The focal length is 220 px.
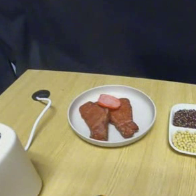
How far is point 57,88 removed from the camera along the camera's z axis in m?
0.672

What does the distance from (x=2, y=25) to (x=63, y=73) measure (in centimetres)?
45.7

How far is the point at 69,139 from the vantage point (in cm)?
47.7

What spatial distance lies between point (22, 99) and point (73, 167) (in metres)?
0.328

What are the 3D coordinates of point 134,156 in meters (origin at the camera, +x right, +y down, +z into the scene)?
(0.078, 0.130, 0.422)

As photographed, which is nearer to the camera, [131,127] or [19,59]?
[131,127]

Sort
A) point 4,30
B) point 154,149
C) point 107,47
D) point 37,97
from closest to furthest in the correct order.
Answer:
point 154,149 < point 37,97 < point 107,47 < point 4,30

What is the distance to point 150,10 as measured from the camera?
625 mm

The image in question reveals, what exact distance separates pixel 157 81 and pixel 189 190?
40.0 cm

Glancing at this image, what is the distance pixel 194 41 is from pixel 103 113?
15.80 inches

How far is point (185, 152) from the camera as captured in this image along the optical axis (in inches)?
15.62

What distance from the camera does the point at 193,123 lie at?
466 millimetres

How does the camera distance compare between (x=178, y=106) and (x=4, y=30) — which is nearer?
(x=178, y=106)

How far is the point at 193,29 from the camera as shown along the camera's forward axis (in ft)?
1.973

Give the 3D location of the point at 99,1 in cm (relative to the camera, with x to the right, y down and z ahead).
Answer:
(2.4, -37.0, 67.9)

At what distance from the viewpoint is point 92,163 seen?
41.6cm

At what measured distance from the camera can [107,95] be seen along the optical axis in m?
0.555
